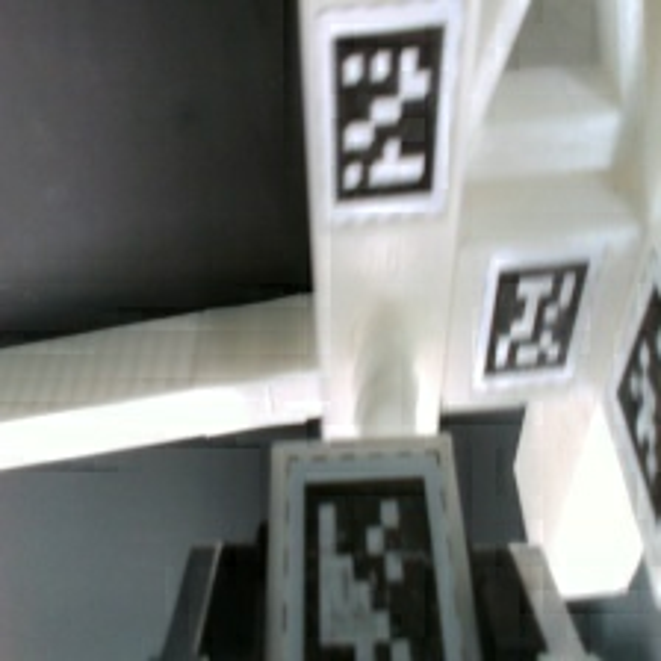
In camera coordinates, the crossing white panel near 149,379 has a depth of 0.231 metres.
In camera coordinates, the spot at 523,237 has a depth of 0.103 metres.
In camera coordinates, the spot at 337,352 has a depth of 0.116 metres.
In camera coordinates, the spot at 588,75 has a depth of 0.107 metres.
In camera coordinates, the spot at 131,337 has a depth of 0.244 metres.
